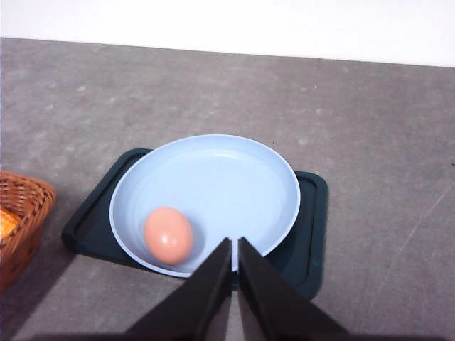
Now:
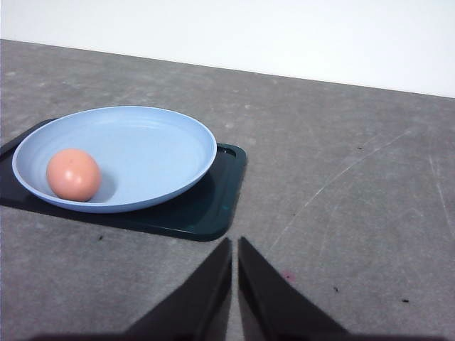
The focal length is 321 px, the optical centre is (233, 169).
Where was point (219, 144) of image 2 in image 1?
[297, 173]
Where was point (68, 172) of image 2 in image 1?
[165, 237]
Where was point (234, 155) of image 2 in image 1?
[314, 187]
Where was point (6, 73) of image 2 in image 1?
[76, 88]
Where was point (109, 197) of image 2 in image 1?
[200, 252]
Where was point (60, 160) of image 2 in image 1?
[156, 224]
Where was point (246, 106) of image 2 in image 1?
[318, 111]
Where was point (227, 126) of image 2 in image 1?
[300, 142]
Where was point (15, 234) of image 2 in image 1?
[124, 295]
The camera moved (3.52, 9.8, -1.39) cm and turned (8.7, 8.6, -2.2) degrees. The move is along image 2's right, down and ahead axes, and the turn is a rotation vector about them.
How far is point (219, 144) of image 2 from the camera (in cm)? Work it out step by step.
In image 1: (297, 173)
Lens distortion: small
Without the rotation = (297, 173) rotated by (-8.7, -8.6, 2.2) degrees = (247, 223)
Parallax in y = 223 - 144 = 79 px
Pixels from centre = 223 - 169 = 54 px
Depth = (focal length · move down - pixels from centre · move ahead) / parallax = (321 · 9.8 - 54 · (-1.39)) / 79 = (3145.8 - (-75.06)) / 79 = 3220.86 / 79 = 40.8 cm
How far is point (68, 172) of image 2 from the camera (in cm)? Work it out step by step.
In image 1: (165, 237)
Lens distortion: small
Without the rotation = (165, 237) rotated by (-8.7, -8.6, 2.2) degrees = (104, 291)
Parallax in y = 291 - 172 = 119 px
Pixels from centre = 291 - 169 = 122 px
Depth = (focal length · move down - pixels from centre · move ahead) / parallax = (321 · 9.8 - 122 · (-1.39)) / 119 = (3145.8 - (-169.58)) / 119 = 3315.38 / 119 = 27.9 cm
